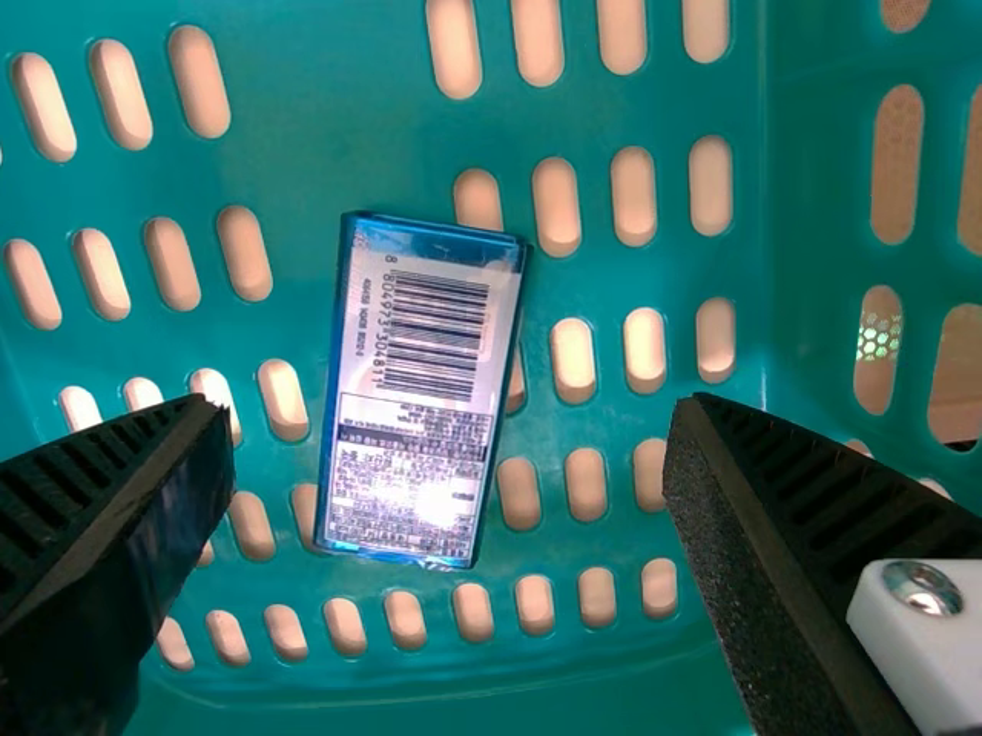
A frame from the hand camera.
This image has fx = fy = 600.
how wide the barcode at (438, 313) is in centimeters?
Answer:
2.0 cm
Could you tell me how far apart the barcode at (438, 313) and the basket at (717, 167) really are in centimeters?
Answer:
7.2 cm
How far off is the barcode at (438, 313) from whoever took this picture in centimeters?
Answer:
13.1 cm
